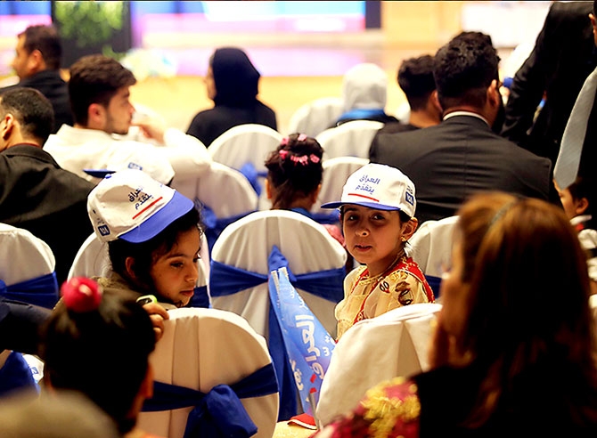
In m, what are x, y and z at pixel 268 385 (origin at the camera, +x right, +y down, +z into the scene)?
(-0.06, 0.32, 3.76)

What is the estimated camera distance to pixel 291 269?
20.2 feet

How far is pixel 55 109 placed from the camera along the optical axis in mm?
10117

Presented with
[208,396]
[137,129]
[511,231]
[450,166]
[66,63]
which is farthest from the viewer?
[66,63]

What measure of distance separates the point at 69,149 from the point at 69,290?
484cm

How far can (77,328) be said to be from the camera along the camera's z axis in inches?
113

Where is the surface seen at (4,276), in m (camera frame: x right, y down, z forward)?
(-0.85, 0.17, 5.63)

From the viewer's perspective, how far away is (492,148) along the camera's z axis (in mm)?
6629

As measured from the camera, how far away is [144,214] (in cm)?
454

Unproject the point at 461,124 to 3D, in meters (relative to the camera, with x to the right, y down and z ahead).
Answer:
(0.57, -0.33, 6.80)

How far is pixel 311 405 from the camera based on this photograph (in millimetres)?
4797

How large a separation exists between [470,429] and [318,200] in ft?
18.8

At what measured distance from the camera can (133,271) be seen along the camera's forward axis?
14.9ft

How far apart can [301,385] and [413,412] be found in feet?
6.83

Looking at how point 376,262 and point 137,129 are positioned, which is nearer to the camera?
point 376,262

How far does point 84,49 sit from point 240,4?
7.70 feet

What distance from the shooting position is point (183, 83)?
20047 millimetres

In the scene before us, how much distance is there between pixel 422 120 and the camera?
882 centimetres

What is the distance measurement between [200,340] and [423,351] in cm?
48

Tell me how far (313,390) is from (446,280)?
1.93 meters

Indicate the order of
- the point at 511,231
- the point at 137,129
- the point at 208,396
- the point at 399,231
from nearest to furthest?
the point at 511,231
the point at 208,396
the point at 399,231
the point at 137,129

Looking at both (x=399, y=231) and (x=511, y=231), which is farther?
(x=399, y=231)
